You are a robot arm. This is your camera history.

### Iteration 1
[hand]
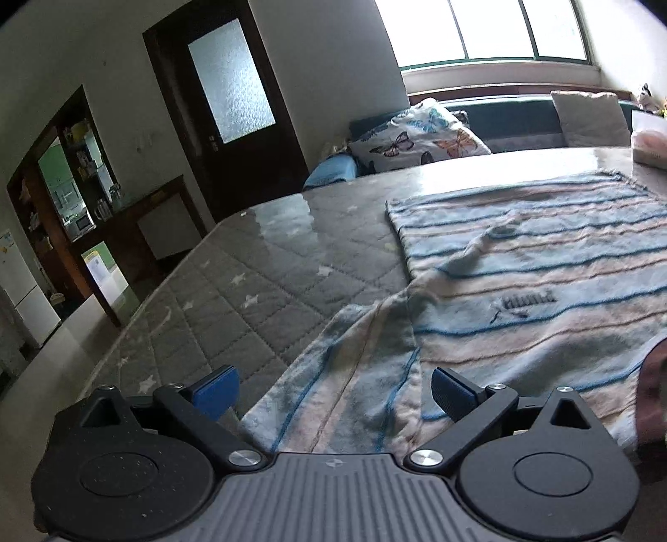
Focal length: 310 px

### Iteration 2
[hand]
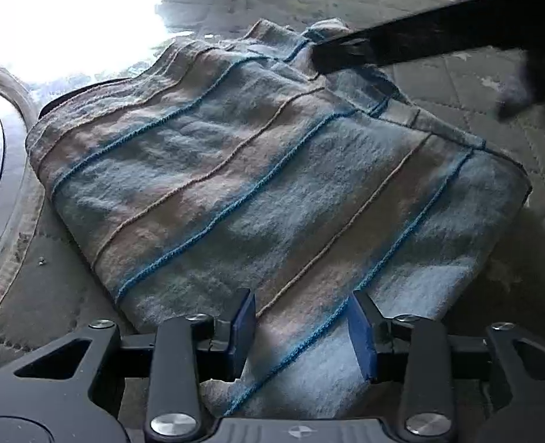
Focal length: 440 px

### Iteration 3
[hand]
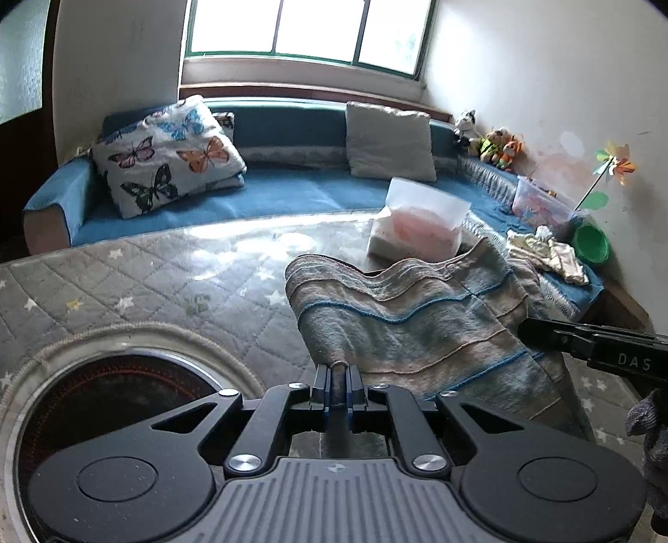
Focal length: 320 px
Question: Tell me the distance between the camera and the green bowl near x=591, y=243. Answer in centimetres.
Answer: Around 134 cm

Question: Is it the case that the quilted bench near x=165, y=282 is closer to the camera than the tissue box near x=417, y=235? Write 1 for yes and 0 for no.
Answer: 1

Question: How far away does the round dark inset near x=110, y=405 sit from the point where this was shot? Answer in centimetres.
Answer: Around 21 cm

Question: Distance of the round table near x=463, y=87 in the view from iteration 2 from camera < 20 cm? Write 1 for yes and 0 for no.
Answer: 0

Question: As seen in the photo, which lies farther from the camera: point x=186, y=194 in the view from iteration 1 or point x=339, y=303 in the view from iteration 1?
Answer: Point x=186, y=194 in the view from iteration 1

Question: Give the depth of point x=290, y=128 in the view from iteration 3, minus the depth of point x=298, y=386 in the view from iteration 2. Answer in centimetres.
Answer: 151 cm

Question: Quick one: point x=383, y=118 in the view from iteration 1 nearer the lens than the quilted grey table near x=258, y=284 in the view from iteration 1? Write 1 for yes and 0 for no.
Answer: 0

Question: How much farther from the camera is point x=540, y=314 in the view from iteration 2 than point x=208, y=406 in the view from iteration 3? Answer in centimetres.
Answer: 11 cm

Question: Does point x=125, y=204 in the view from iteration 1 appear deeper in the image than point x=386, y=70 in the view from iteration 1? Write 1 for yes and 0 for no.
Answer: 1

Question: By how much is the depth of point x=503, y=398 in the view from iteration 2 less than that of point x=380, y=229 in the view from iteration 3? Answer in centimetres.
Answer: 37 cm

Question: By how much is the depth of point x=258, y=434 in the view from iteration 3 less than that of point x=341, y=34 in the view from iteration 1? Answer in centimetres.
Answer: 150 cm

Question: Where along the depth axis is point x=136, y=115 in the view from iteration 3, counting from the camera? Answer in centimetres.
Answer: Around 129 cm

